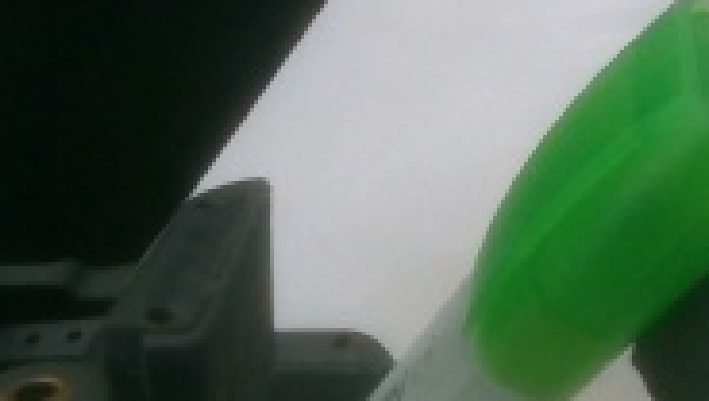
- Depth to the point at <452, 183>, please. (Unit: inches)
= 12.5
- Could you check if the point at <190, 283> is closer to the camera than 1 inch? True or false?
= False
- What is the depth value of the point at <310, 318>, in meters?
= 0.338
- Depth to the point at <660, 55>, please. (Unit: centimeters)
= 7.7
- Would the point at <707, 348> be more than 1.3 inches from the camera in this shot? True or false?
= True
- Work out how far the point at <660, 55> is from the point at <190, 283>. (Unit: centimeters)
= 4.9
